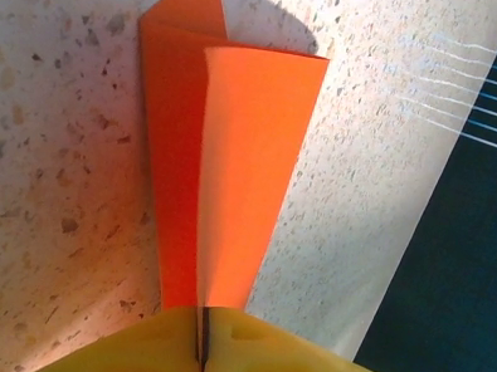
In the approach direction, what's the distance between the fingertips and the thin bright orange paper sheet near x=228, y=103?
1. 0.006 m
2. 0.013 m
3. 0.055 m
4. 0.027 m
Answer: 4
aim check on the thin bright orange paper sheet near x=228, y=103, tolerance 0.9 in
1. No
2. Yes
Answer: 1
